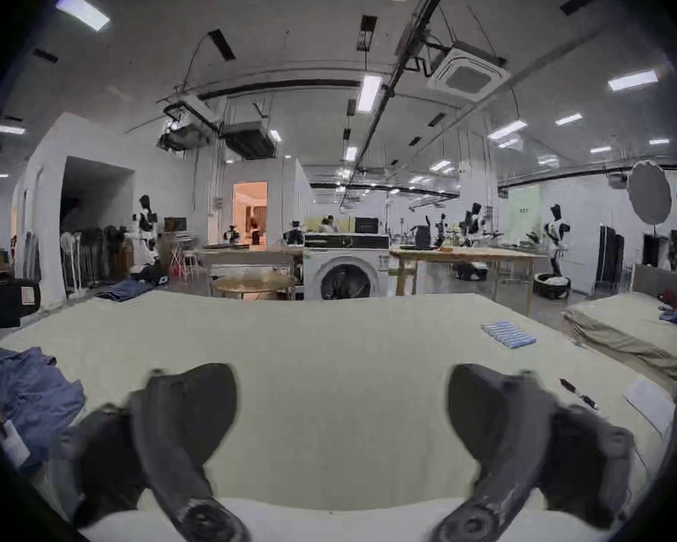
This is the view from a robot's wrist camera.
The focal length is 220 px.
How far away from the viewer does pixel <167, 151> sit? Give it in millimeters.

About 4172mm

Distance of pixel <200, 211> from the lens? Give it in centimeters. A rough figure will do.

About 524cm

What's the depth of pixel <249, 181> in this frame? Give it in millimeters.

About 5924mm

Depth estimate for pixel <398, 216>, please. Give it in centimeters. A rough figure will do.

About 832cm

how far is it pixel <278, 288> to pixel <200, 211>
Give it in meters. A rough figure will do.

About 5.28m

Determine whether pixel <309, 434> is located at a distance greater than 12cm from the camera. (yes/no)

Yes

